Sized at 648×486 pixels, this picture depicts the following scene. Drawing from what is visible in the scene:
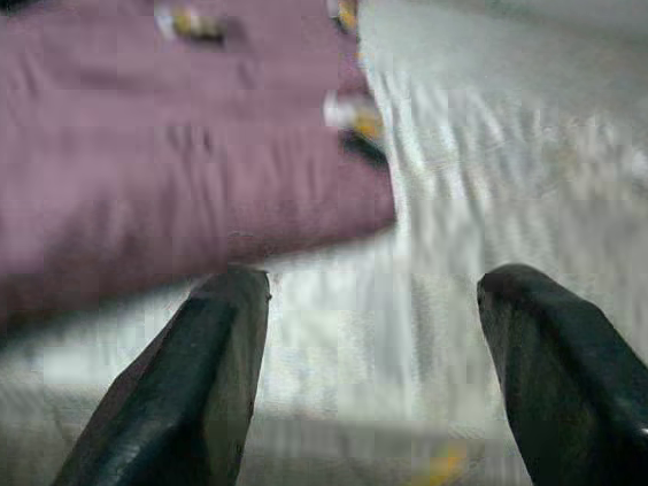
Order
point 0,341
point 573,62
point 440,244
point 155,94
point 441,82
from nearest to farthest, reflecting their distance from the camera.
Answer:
point 0,341 → point 440,244 → point 155,94 → point 441,82 → point 573,62

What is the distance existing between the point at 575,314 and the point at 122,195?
0.219 meters

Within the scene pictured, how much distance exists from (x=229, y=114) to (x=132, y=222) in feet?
0.658

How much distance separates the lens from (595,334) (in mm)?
67

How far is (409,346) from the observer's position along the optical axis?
27.2cm

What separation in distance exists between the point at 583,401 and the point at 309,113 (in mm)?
406

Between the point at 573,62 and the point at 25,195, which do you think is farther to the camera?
the point at 573,62

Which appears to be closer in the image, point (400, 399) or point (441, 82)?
point (400, 399)

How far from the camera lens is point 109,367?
233 mm

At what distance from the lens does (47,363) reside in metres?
0.228

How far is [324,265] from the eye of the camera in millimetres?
314

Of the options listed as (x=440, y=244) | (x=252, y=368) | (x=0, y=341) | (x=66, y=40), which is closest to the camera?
(x=252, y=368)

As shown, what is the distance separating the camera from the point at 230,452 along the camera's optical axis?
73mm

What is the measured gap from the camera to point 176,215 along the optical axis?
0.830 feet

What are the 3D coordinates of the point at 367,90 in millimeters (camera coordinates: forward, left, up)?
(511, -47, 166)

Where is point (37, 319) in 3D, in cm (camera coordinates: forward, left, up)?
(22.0, 13.3, -3.6)

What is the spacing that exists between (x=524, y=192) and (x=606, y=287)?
132 millimetres

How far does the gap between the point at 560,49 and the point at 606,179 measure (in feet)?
2.061

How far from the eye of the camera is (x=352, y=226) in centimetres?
32.1

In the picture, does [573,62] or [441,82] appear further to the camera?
[573,62]

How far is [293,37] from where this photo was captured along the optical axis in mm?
632

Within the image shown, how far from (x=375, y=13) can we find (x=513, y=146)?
57.4 cm

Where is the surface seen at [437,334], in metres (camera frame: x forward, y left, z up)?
(0.281, -0.069, -0.056)
